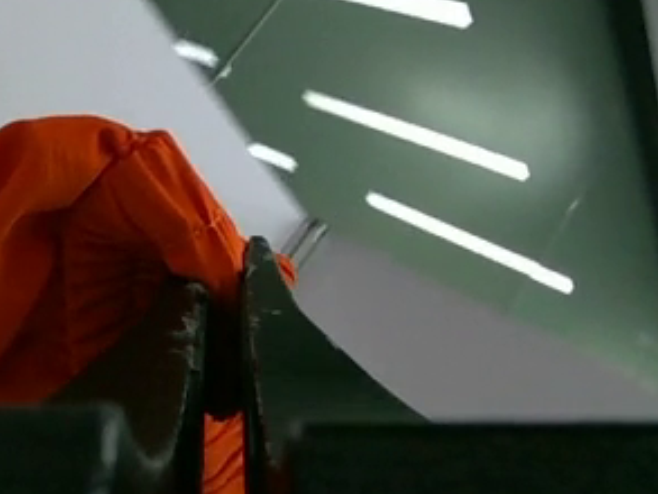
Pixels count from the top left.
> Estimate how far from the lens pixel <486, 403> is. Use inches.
44.7 in
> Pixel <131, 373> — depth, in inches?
3.6 in
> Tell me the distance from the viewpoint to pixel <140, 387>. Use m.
0.087 m
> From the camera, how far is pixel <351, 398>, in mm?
86 mm
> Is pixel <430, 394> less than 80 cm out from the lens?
No
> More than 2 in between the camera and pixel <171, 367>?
Yes
